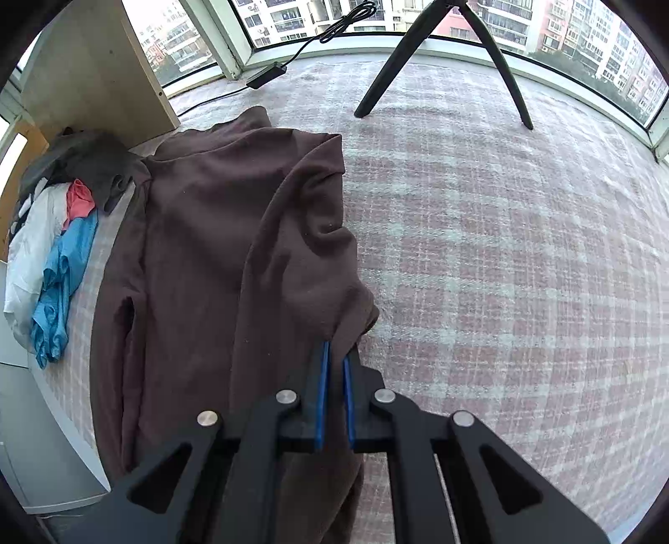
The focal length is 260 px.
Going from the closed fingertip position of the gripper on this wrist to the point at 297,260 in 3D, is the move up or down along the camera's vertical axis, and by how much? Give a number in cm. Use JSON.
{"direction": "up", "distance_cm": 4.8}

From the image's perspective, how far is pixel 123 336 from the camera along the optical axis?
0.200 m

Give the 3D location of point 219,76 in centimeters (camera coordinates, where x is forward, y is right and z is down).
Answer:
(33.8, -22.1, -38.5)

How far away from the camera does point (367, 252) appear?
0.208 meters

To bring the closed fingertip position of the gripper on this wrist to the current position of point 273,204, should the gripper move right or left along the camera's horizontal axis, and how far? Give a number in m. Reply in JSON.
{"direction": "left", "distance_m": 0.050}

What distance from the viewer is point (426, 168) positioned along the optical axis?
8.78 inches

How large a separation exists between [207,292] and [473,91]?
413mm

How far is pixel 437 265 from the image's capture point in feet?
0.648

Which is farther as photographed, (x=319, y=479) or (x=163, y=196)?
(x=163, y=196)

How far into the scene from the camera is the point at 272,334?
0.574ft

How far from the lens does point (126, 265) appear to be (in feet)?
0.740

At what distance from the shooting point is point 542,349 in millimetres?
162

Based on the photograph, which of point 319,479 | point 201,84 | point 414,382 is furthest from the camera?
point 201,84

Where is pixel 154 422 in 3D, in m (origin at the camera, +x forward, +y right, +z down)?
(0.180, -0.183, 0.147)

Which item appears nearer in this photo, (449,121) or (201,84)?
(449,121)

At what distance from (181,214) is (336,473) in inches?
10.70

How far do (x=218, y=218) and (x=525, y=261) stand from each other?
0.953 ft

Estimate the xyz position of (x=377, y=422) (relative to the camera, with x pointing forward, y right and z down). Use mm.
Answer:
(73, 14, 47)

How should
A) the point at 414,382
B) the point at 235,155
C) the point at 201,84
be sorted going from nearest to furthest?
the point at 414,382 → the point at 235,155 → the point at 201,84

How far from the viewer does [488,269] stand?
0.190 meters

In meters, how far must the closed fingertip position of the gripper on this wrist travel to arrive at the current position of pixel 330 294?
0.039

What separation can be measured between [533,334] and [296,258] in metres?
0.206

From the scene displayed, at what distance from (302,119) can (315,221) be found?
17.4 cm

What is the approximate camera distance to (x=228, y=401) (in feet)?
0.594

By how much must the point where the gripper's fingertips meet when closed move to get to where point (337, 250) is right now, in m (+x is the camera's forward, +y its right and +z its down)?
(0.045, 0.000, -0.055)

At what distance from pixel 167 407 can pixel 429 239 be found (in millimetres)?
289

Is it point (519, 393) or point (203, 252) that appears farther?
point (203, 252)
